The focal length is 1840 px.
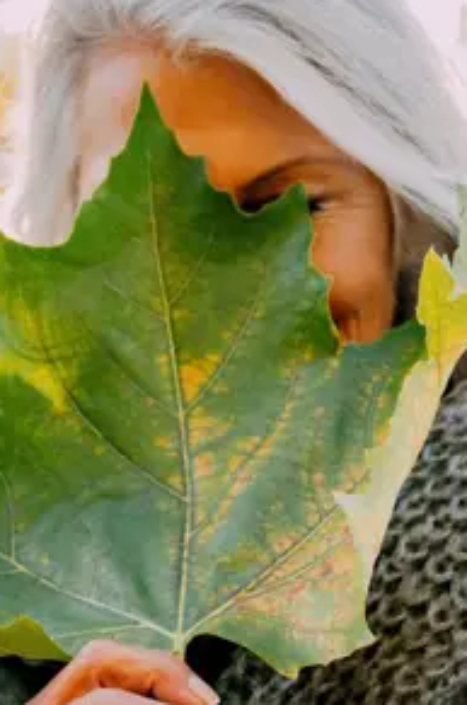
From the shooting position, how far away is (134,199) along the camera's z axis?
3.60ft

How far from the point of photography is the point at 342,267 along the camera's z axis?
154 cm

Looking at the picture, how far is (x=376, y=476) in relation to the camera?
3.41 ft

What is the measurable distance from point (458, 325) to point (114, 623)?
0.28 metres

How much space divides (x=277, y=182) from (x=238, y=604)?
54 centimetres

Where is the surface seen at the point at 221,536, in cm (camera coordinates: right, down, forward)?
(-1, 11, 111)

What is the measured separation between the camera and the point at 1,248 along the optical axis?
1.12m

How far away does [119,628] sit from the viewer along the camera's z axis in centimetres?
111

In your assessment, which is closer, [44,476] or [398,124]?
[44,476]

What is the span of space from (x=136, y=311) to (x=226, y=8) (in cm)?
55

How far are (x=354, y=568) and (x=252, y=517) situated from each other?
75mm

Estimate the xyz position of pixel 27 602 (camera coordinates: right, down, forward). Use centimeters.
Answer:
(-12, 15, 110)

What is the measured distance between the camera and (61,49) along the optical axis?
1.76 metres

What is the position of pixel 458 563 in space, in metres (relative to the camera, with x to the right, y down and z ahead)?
(0.18, 0.17, 1.47)

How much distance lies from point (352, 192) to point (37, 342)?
532 millimetres

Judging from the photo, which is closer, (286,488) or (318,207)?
(286,488)

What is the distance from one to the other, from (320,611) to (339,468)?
84 millimetres

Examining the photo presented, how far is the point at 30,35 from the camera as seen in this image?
186 centimetres

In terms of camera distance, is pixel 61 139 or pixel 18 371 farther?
pixel 61 139

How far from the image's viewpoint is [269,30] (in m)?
1.58

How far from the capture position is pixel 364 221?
1580mm
